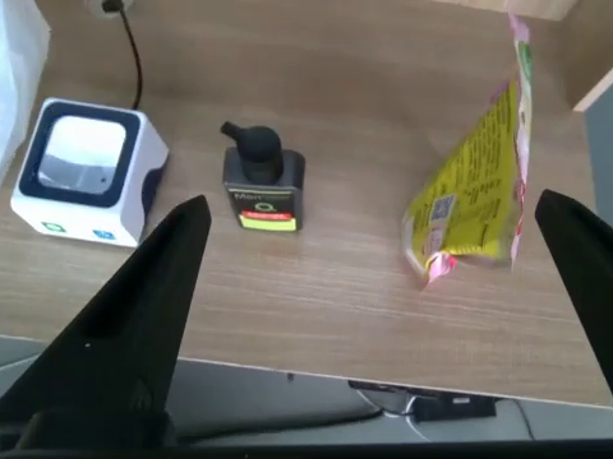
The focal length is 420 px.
Q: Please give distance of the pouch @ 474,179 from pixel 498,277. In centimetres, please. No need to be exact.
A: 15 cm
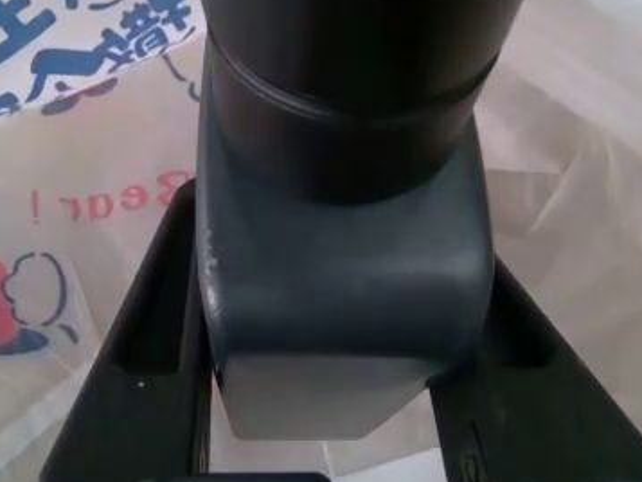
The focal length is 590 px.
Q: Please give distance of the bottle @ 338,169 from pixel 171,103. In centimetres, please. No need to be exact.
A: 18 cm
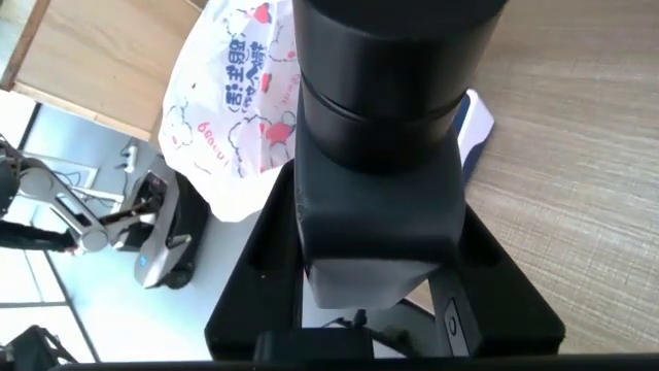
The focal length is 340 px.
Q: Please give distance of the bag @ 232,113 from pixel 77,305. In centimetres, please. No need to be exact.
A: 287 cm
